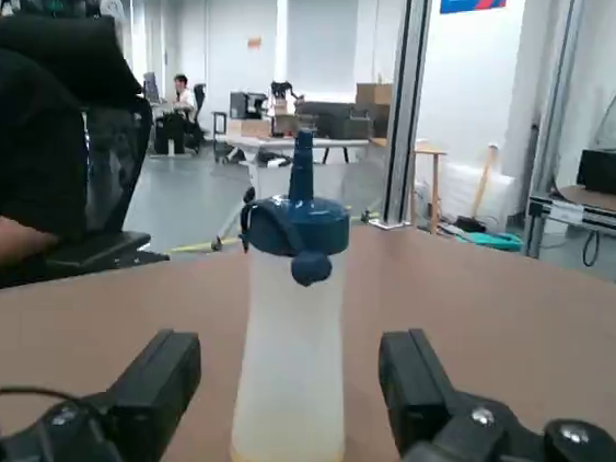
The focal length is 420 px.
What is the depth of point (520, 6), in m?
3.143
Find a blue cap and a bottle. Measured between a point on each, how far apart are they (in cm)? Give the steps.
Blue cap: at (298, 223), depth ≈ 20.4 cm
Bottle: at (288, 413), depth ≈ 23.3 cm
Gap across the image ≈ 10.6 cm
Depth gap = 23.3 - 20.4 = 2.9 cm
Straight-line distance = sqrt(gap across the image^2 + depth gap^2) = sqrt(10.6^2 + 2.9^2) = 11.0 cm
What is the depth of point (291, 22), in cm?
557.4
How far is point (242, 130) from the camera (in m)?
2.421
